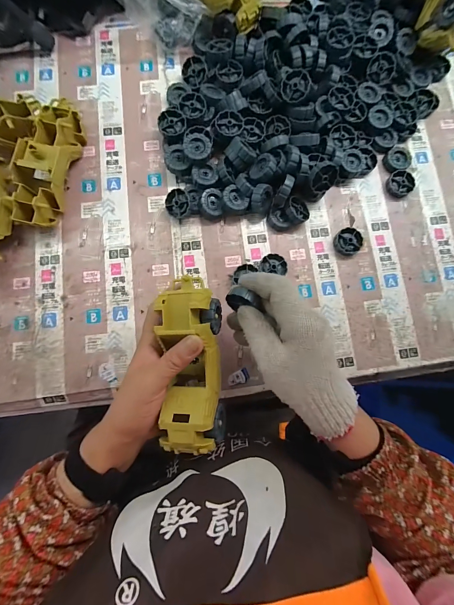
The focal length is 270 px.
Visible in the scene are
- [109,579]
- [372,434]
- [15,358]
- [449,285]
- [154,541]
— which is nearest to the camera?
[109,579]

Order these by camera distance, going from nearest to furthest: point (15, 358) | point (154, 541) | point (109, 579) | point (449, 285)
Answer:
point (109, 579)
point (154, 541)
point (15, 358)
point (449, 285)

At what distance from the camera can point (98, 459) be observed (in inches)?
9.95

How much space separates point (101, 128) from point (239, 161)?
220 mm

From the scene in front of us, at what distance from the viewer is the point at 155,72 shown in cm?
41.5

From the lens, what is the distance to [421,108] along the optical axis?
0.419 metres

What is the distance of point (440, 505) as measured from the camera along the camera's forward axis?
0.245m

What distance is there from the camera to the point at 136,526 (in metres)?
0.236

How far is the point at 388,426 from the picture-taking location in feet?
0.982

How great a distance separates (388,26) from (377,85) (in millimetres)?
90

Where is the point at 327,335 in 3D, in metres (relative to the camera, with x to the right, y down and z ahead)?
(0.092, 0.031, 0.246)

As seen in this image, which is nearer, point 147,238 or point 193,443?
point 193,443

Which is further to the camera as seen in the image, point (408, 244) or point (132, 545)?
point (408, 244)

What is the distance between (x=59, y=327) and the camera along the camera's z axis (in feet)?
1.195

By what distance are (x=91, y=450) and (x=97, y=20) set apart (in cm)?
61.8

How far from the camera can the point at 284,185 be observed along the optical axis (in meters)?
0.353

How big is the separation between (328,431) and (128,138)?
1.521ft

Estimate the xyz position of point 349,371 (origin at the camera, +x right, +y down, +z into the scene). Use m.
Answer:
(0.169, 0.095, 0.370)

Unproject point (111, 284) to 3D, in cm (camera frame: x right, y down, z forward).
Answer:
(-16.0, -2.6, 37.2)

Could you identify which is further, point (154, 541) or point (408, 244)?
point (408, 244)

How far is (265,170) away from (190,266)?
6.45 inches

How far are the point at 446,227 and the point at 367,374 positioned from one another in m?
0.258

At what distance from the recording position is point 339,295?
38.8 centimetres
